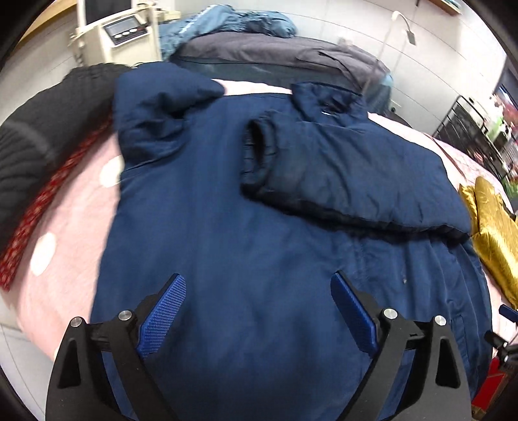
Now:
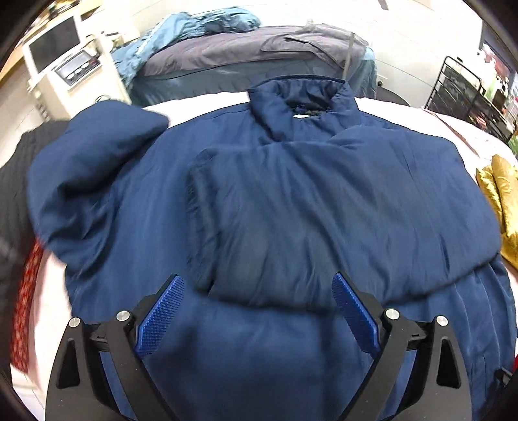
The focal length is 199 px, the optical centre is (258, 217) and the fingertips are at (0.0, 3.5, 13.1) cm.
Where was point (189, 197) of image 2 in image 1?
[248, 137]
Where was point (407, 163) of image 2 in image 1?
[397, 153]
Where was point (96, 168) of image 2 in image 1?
[182, 98]
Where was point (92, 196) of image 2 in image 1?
[170, 116]
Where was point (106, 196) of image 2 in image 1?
[180, 120]
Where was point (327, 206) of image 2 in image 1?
[341, 159]
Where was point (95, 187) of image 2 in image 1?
[175, 111]
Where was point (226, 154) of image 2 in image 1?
[281, 115]
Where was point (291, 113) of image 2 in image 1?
[320, 108]
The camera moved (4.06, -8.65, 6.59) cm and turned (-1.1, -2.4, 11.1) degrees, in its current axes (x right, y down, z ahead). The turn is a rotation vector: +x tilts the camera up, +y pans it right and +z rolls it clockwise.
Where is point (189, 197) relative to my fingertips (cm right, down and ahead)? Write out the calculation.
Same point in image 1: (248, 137)
Lens distortion: too large to triangulate
Depth: about 18.0 cm
Right of the camera: about -6.6 cm
Down from the camera: about -1.9 cm
Offset = (right, down, depth) - fingertips = (-6.6, -1.9, 18.0) - (0.0, 3.5, 13.1) = (-6.6, -5.4, 4.9) cm
Would closing now pinch that exact spot? no
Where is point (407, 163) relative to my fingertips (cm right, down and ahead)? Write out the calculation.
Same point in image 1: (397, 153)
Lens distortion: too large to triangulate
Depth: about 17.5 cm
Right of the camera: about 17.2 cm
Down from the camera: about -6.3 cm
Offset = (right, down, depth) - fingertips = (17.2, -6.3, 17.5) - (0.0, 3.5, 13.1) = (17.2, -9.8, 4.4) cm
Would closing now pinch that exact spot? no
